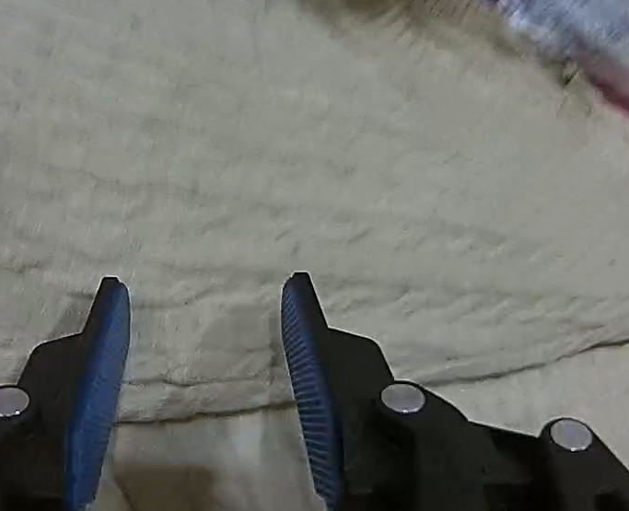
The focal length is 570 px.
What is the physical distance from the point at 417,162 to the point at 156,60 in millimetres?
100

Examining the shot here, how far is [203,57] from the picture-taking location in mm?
173

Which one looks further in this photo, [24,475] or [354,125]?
[354,125]

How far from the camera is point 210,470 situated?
0.120m

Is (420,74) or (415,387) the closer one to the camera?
(415,387)

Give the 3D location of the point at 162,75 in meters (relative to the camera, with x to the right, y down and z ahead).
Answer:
(-0.045, -0.053, 0.159)

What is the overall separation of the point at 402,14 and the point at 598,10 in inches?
6.10

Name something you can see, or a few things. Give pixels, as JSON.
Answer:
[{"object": "beige cable-knit sweater", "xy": [285, 179]}]

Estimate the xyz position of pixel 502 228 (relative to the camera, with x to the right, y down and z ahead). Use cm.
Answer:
(7.3, -0.8, 21.4)

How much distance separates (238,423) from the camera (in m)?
0.129

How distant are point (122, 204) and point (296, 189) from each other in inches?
2.10

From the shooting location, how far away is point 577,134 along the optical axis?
0.307 meters

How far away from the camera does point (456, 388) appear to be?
17.0cm

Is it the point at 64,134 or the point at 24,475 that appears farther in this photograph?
the point at 64,134

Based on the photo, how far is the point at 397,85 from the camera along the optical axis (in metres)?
0.226

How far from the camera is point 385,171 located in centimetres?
19.3

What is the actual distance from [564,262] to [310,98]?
0.420 ft

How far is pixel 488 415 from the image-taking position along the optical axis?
6.83 inches
